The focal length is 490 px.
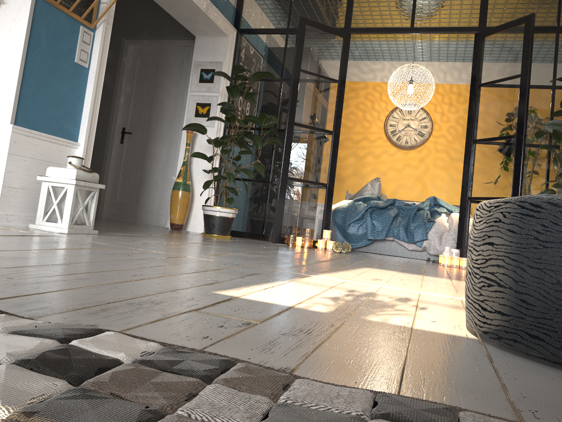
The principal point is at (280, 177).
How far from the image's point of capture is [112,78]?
621 centimetres

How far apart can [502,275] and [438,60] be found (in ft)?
23.0

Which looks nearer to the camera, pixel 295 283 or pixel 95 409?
pixel 95 409

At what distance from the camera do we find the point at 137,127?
20.2ft

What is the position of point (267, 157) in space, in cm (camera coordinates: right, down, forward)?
(-15, -22, 535)

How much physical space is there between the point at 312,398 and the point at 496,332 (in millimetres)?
651

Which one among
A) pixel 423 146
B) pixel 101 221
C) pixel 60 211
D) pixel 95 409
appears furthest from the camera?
pixel 423 146

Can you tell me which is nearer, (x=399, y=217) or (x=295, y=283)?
(x=295, y=283)

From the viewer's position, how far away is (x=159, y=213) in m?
5.89

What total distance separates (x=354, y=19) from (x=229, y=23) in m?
1.38

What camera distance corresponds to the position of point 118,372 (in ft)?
1.88

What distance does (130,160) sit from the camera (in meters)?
6.12

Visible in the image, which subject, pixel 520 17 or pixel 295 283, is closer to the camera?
pixel 295 283

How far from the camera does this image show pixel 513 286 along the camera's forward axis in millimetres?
1014

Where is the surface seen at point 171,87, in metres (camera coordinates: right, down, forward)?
(-1.37, -1.13, 6.08)

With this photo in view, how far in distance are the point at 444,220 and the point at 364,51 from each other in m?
3.28

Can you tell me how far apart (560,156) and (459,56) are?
3.79 metres

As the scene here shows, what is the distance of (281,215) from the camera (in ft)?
15.7

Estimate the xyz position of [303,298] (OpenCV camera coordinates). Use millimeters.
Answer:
(68, 366, 1479)

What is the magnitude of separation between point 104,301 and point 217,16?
180 inches

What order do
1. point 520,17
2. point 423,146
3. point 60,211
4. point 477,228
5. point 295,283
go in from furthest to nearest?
point 423,146, point 520,17, point 60,211, point 295,283, point 477,228

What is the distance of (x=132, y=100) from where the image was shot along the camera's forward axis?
6226mm

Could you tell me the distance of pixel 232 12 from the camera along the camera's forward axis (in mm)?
5598
